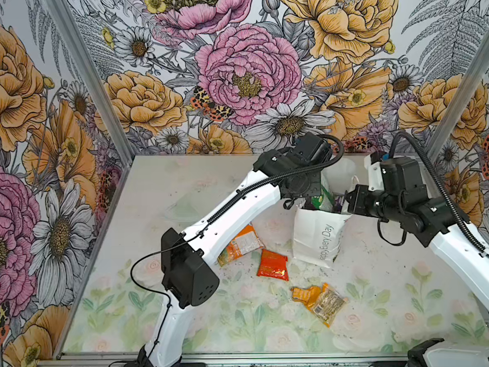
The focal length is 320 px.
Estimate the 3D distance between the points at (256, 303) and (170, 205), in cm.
44.7
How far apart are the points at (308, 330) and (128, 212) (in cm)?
68.6
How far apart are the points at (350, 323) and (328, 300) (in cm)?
7.9
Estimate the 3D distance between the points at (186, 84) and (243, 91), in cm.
18.5
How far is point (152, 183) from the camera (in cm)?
114.1
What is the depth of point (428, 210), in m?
0.528
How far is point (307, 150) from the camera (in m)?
0.622
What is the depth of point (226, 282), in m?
0.909
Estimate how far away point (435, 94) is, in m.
1.078
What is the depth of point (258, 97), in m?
1.073
